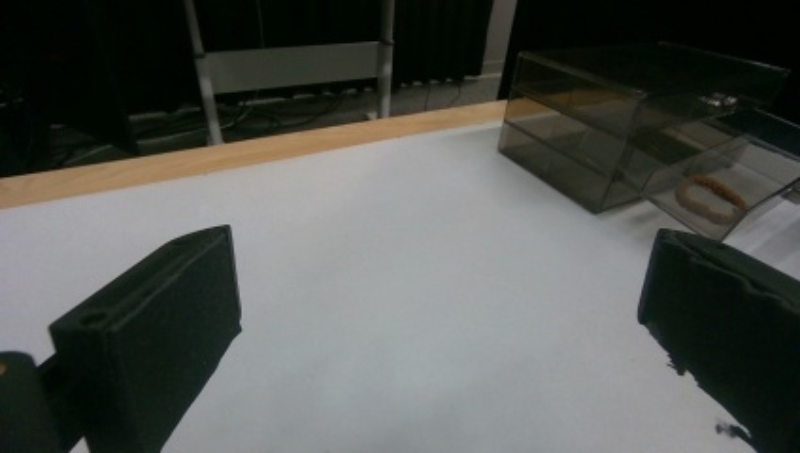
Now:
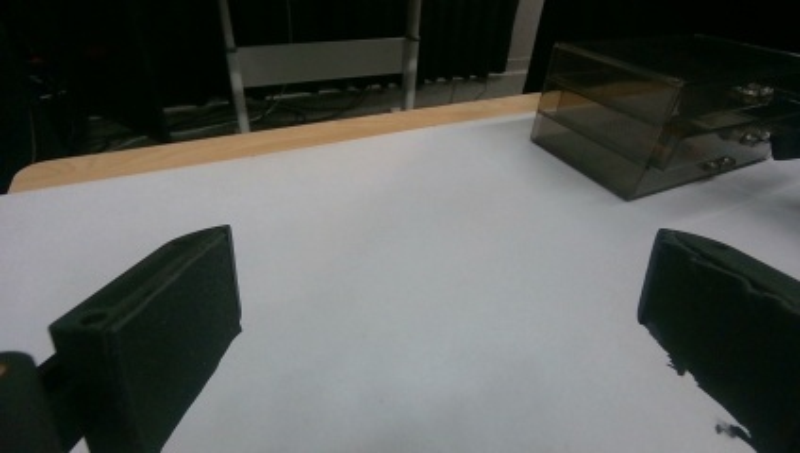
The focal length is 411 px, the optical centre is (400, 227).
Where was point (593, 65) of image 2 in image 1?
[557, 74]
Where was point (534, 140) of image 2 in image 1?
[502, 151]
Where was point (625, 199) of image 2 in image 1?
[593, 211]
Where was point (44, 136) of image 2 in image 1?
out of view
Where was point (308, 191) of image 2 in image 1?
[262, 212]
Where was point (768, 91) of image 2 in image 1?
[732, 101]
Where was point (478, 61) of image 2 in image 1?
[453, 64]
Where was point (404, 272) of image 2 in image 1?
[361, 300]
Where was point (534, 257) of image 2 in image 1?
[499, 278]
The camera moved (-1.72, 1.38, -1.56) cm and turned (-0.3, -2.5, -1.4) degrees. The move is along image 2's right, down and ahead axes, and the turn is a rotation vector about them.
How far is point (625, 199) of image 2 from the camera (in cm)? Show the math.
Match in image 1: (593, 211)
Lens distortion: small
Corrected for the turn = (593, 211) rotated by (0.3, 2.5, 1.4) degrees = (616, 214)
Disparity in y = 214 − 199 = 15 px
Pixels from centre = 214 − 227 = -13 px
Depth = (focal length × move down − pixels from centre × move ahead) / disparity = (411 × 1.38 − (-13) × (-1.56)) / 15 = (567.18 − 20.28) / 15 = 546.9 / 15 = 36.5 cm
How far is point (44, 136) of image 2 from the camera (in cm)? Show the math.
Match in image 1: out of view, so can't triangulate
Depth ≈ 114.0 cm
